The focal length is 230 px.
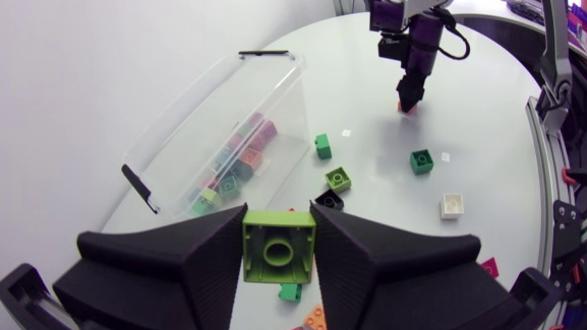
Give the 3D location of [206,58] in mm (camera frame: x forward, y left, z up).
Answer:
(625, 270, 331)

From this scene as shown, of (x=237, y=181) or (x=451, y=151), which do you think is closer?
(x=237, y=181)

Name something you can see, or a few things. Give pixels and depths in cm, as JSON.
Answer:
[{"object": "lime-green brick", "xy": [280, 250], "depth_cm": 10.7}]

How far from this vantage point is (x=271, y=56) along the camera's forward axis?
0.332 meters

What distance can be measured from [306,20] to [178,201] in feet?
3.691

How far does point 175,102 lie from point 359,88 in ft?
1.291

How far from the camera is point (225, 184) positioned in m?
0.264

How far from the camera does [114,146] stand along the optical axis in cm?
45.6

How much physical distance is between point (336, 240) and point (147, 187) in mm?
230

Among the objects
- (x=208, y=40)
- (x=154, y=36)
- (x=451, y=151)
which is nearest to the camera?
(x=451, y=151)

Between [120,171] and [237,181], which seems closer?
[237,181]

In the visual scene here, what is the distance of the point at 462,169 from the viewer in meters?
0.314

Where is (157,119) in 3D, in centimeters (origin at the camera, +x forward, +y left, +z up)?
(31.7, 21.7, 7.1)

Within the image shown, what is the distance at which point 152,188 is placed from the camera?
0.244 m

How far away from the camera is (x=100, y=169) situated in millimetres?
431

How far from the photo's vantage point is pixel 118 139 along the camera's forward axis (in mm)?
462

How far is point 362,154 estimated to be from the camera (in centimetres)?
39.1

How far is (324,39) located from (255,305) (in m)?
0.782
